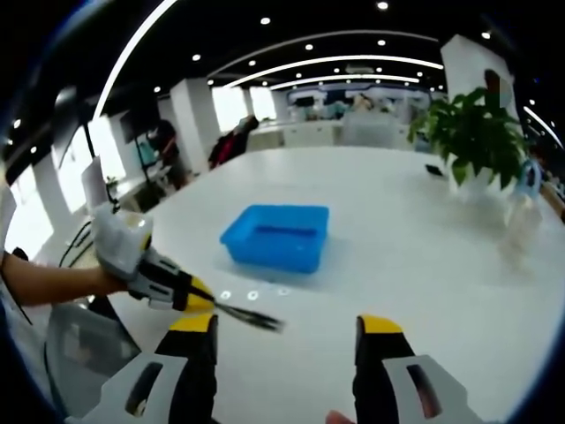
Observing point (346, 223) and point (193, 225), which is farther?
point (193, 225)

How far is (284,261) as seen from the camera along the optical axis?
0.936 ft

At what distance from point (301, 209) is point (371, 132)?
56.54 inches

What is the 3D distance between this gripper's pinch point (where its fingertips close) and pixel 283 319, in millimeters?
118

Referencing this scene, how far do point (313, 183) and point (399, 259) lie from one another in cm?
37.2

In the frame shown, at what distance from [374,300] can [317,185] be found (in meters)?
0.406

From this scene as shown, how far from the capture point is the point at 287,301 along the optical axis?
0.811 feet

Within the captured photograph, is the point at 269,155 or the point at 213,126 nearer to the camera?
the point at 269,155

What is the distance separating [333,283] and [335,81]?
19.898 feet

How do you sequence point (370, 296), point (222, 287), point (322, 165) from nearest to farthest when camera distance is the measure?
point (370, 296) < point (222, 287) < point (322, 165)

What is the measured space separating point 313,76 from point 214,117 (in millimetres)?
3247

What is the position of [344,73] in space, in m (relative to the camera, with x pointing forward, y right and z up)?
(3.908, 1.726, 4.399)

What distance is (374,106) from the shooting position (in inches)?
160.12

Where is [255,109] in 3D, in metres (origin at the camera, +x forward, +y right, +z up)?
(4.811, -0.896, 3.495)

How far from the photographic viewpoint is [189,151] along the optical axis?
11.765 feet

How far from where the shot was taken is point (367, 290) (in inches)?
9.33

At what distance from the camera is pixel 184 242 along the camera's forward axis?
1.370 ft

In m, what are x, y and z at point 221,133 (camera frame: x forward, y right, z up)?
(3.797, -1.490, 2.119)

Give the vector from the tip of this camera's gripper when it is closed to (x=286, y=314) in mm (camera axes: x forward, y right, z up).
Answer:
(105, -2, -57)

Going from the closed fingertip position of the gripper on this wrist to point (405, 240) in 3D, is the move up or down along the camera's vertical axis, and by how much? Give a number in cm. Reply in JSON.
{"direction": "up", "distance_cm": 3.3}

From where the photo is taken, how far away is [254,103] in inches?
186.81

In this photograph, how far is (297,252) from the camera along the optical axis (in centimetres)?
26.4

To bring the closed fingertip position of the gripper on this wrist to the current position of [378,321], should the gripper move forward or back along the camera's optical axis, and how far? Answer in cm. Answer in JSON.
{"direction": "back", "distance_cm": 4.0}

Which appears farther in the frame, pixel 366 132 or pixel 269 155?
pixel 366 132

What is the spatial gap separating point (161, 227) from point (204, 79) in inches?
167.34

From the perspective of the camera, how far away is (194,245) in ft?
1.313

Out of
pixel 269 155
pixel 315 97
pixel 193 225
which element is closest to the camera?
pixel 193 225
